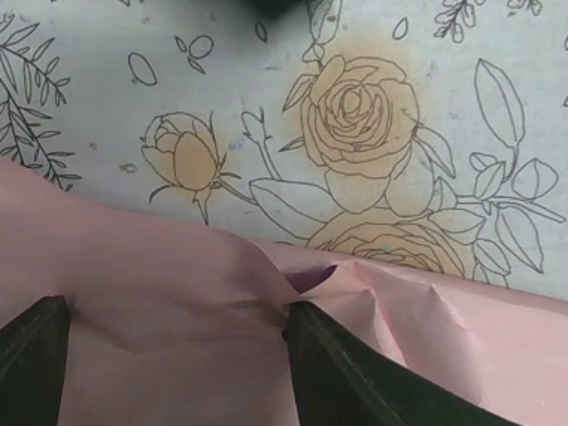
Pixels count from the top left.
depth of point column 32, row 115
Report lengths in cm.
Approximately 14.1 centimetres.
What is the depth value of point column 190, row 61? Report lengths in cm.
Looks like 14.2 centimetres.
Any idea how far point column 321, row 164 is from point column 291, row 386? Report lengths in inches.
They're about 2.1 inches apart.
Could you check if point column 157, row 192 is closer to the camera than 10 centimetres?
no
